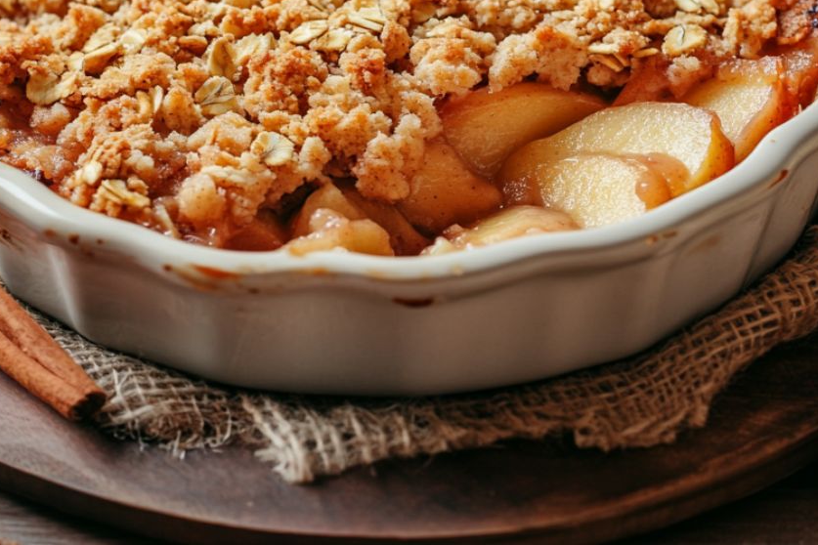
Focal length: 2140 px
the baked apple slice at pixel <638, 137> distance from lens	46.8 centimeters
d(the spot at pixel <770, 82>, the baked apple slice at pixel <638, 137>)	3.3 centimeters
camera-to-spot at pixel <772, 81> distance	47.2 centimeters
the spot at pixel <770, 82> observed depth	47.3 centimeters
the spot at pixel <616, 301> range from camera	44.1 centimeters
